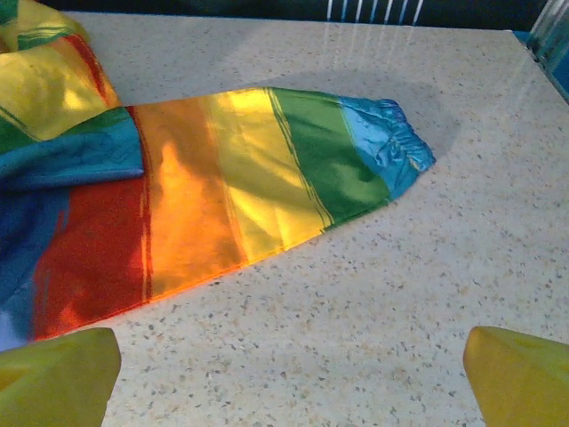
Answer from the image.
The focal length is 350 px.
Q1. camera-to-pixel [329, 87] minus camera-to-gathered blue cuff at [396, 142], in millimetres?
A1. Around 64 mm, I think.

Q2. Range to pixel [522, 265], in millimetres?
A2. The depth is 224 mm.

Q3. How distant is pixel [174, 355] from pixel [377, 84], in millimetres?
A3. About 298 mm, straight-line.

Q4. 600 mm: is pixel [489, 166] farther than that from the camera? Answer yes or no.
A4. no

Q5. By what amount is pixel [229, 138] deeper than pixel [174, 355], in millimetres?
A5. The gap is 99 mm.

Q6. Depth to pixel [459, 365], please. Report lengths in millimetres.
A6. Approximately 185 mm.

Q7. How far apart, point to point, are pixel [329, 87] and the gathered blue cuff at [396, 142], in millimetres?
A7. Somewhere around 102 mm.

